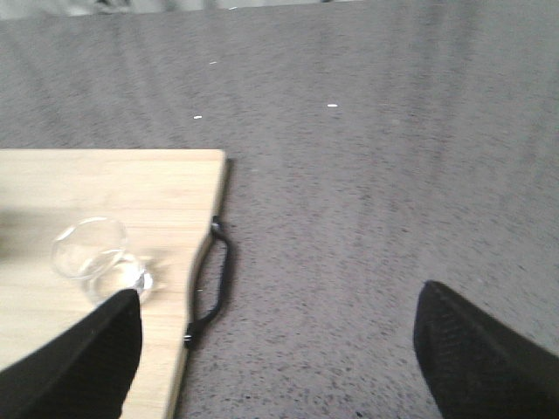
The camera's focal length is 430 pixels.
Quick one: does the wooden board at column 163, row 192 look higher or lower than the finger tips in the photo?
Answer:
higher
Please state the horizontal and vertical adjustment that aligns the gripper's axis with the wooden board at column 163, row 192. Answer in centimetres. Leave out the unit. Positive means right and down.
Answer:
-10.5, 5.9
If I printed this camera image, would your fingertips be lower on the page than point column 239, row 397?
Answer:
no
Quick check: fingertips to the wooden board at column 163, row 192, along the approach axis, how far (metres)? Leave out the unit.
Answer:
0.270
